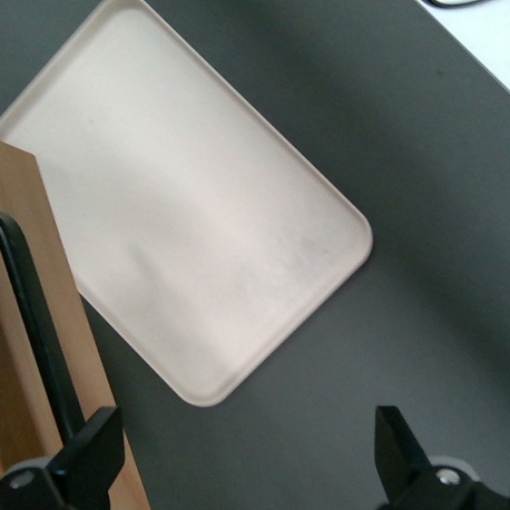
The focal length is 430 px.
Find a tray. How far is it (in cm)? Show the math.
Position in the image: (205, 236)
Opposite edges: (39, 73), (294, 329)
Apparent size = √((294 − 39)² + (329 − 73)²) = 361 px
Real size ≈ 39.3 cm
Distance = focal length × real size / apparent size = 430 × 39.3 / 361 = 46.8 cm
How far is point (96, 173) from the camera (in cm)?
46.5
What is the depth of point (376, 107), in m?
0.436
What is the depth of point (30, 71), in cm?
46.9
